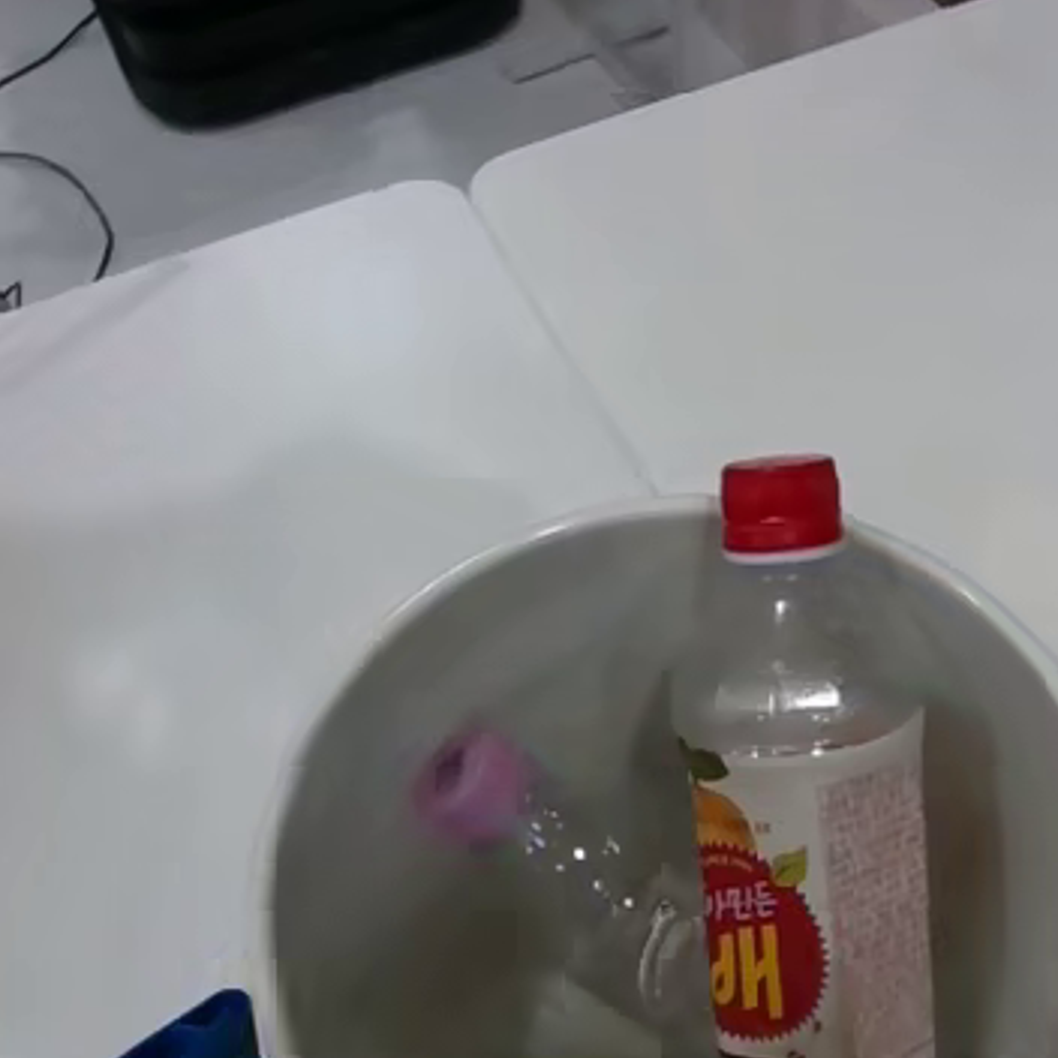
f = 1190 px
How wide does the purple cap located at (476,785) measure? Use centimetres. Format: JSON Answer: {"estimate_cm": 3}
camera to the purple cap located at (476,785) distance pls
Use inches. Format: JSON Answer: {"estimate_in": 13}
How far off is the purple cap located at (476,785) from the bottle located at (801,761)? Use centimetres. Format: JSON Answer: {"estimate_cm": 9}
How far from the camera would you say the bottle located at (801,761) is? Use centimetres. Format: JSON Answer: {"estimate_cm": 29}
